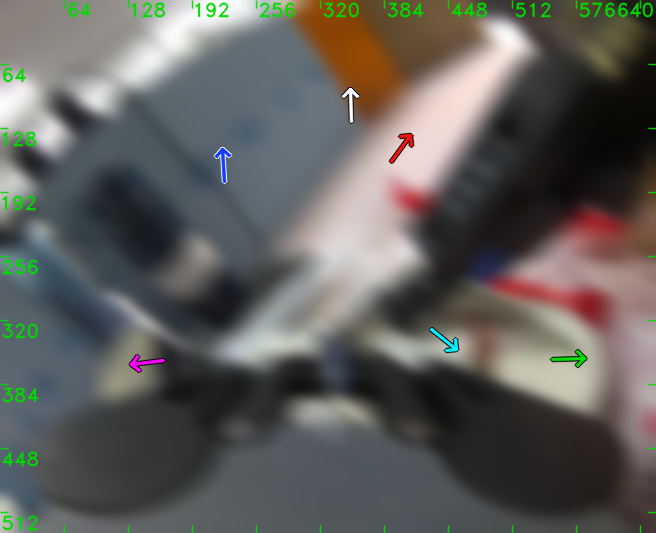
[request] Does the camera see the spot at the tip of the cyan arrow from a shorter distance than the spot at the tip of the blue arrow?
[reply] yes
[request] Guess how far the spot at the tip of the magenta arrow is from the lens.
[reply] around 28.7 centimeters
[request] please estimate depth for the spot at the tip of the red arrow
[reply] around 44.0 centimeters
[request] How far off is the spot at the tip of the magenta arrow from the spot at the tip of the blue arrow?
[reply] around 28.4 centimeters
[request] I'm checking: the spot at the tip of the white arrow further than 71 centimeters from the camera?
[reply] no
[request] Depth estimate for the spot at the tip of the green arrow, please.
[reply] around 11.1 centimeters
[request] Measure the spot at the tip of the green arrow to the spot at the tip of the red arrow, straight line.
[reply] around 41.4 centimeters
